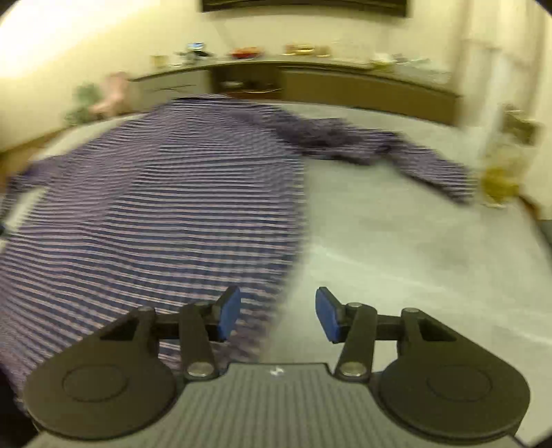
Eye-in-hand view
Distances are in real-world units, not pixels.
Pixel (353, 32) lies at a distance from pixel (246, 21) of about 721 mm.
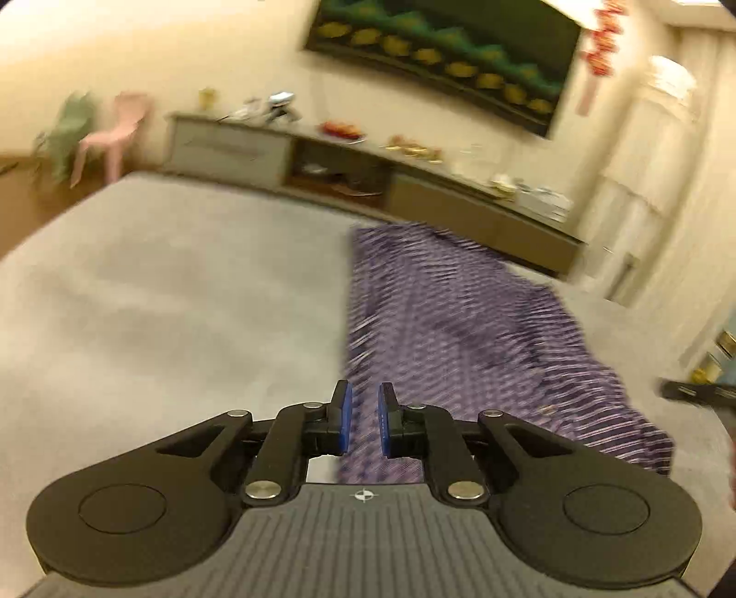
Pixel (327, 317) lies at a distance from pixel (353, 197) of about 1420 mm.
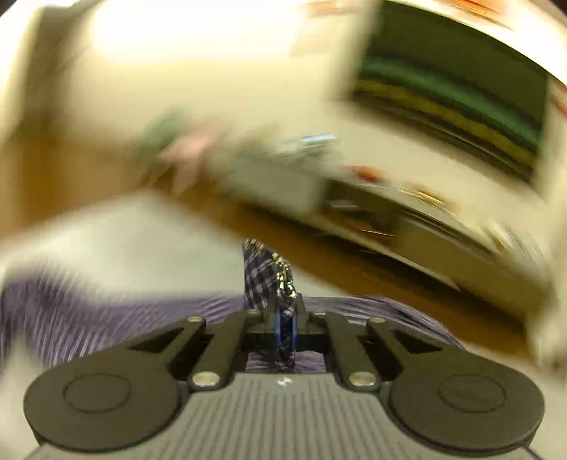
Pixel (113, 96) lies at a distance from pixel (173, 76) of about 1104 mm.
